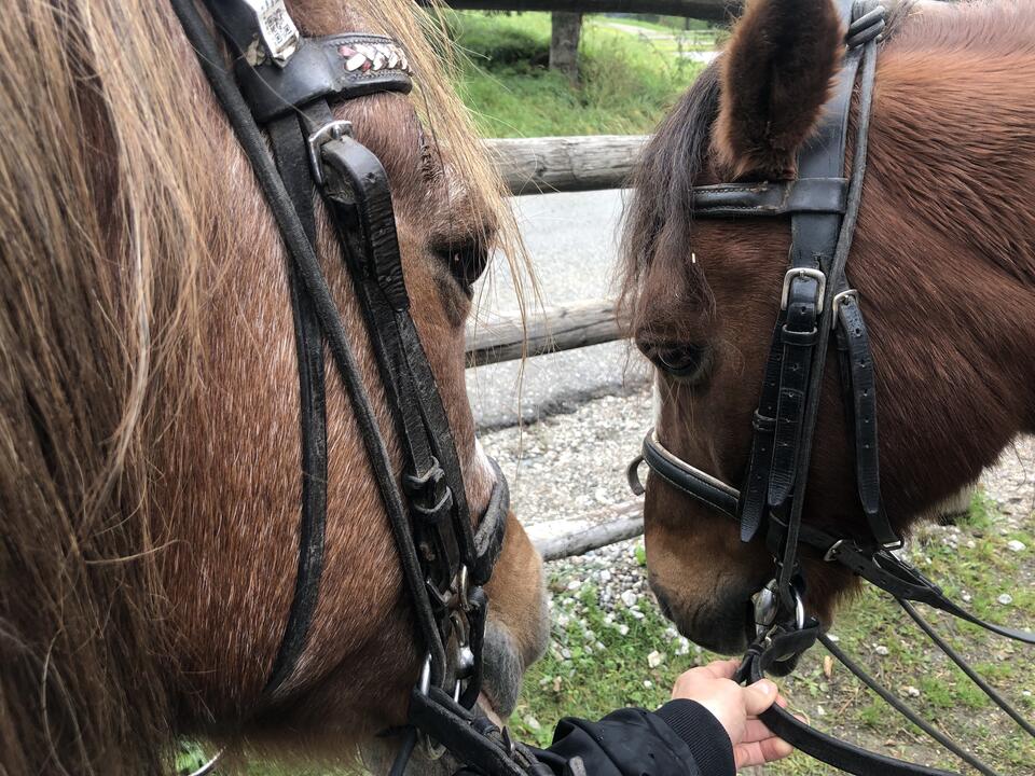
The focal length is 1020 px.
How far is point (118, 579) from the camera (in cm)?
59.4
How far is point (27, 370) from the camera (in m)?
0.553
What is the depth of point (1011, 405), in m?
0.815
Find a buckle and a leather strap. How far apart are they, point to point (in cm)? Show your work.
Buckle: at (323, 139), depth: about 62.0 cm
Leather strap: at (306, 416), depth: about 62.5 cm
Difference across the image: about 17.0 cm
Depth difference = 62.5 - 62.0 = 0.5 cm
Straight-line distance = sqrt(difference across the image^2 + depth difference^2) = sqrt(17.0^2 + 0.5^2) = 17.0 cm
